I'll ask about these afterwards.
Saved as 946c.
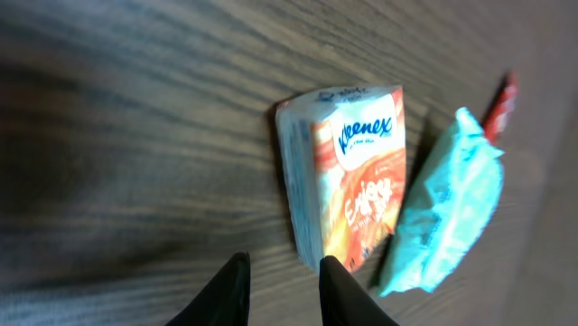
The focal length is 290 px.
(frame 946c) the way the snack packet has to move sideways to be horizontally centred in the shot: left.
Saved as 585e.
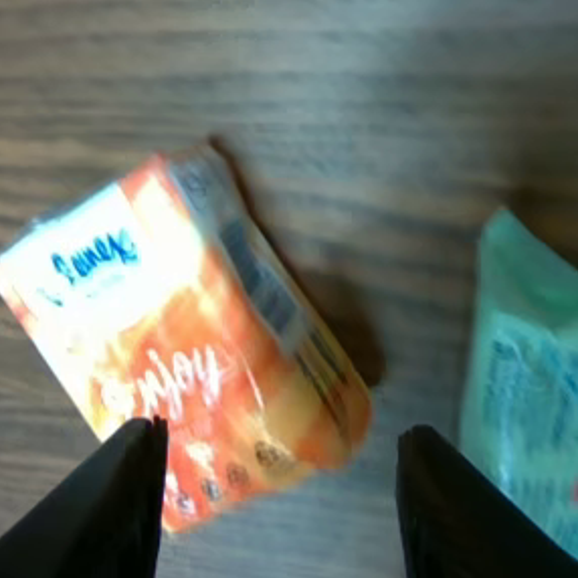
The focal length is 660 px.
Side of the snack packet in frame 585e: left.
